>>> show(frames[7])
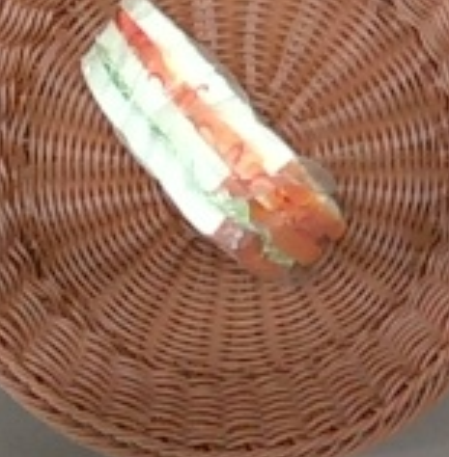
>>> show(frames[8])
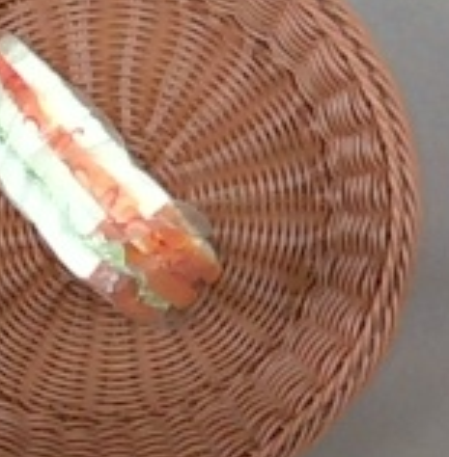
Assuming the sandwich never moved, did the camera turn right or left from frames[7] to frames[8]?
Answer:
Right.
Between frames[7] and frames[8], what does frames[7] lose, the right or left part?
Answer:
Right.
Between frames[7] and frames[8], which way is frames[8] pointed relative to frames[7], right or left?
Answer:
Right.
